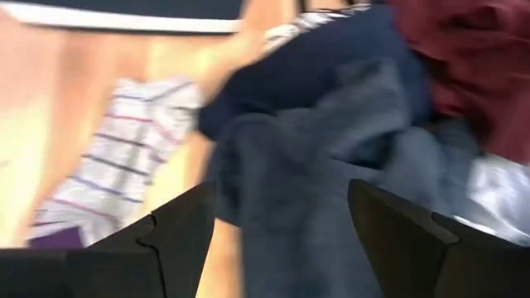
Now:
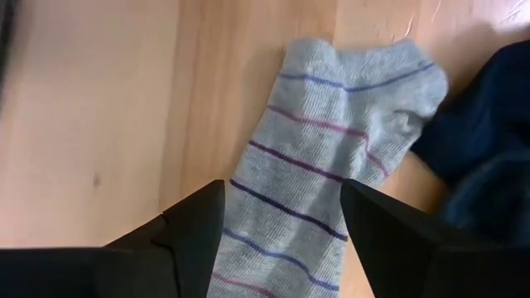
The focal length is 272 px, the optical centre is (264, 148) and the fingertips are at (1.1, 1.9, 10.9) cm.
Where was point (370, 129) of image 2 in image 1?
[157, 118]
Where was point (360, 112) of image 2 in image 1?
[150, 110]
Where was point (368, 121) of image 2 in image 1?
[155, 114]
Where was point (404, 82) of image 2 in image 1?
[175, 93]
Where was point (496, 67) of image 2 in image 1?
[231, 81]
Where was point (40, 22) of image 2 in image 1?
out of view
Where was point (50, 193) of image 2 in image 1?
out of view
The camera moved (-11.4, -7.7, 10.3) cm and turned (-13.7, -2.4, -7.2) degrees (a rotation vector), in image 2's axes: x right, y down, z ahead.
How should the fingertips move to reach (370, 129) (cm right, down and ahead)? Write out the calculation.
Same point in image 1: (157, 118)
Lens distortion: small
Without the rotation = (157, 118) rotated by (13.7, 2.4, 7.2) degrees = (173, 37)
Shift in x = 173 - 370 = -197 px
Pixels from centre = 173 - 264 = -91 px
Depth = (focal length * move right - pixels from centre * move ahead) / shift = (272 * (-11.4) - (-91) * 10.3) / (-197) = (-3100.8 - (-937.3)) / (-197) = -2163.5 / (-197) = 11.0 cm
Right of the camera = (x - centre x) * depth / focal length = (370 - 264) * 11.0 / 272 = 4.3 cm
Down from the camera = (y - centre y) * depth / focal length = (129 - 148) * 11.0 / 272 = -0.8 cm
Offset = (right, down, depth) - fingertips = (4.3, -0.8, 11.0) - (1.1, 1.9, 10.9) = (3.2, -2.7, 0.1) cm
Would closing now pinch that exact spot? no
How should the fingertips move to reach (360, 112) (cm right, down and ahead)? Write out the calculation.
Same point in image 1: (150, 110)
Lens distortion: small
Without the rotation = (150, 110) rotated by (13.7, 2.4, 7.2) degrees = (166, 27)
Shift in x = 166 - 360 = -194 px
Pixels from centre = 166 - 264 = -98 px
Depth = (focal length * move right - pixels from centre * move ahead) / shift = (272 * (-11.4) - (-98) * 10.3) / (-194) = (-3100.8 - (-1009.4)) / (-194) = -2091.4 / (-194) = 10.8 cm
Right of the camera = (x - centre x) * depth / focal length = (360 - 264) * 10.8 / 272 = 3.8 cm
Down from the camera = (y - centre y) * depth / focal length = (112 - 148) * 10.8 / 272 = -1.4 cm
Offset = (right, down, depth) - fingertips = (3.8, -1.4, 10.8) - (1.1, 1.9, 10.9) = (2.7, -3.3, -0.1) cm
Would closing now pinch that exact spot? no
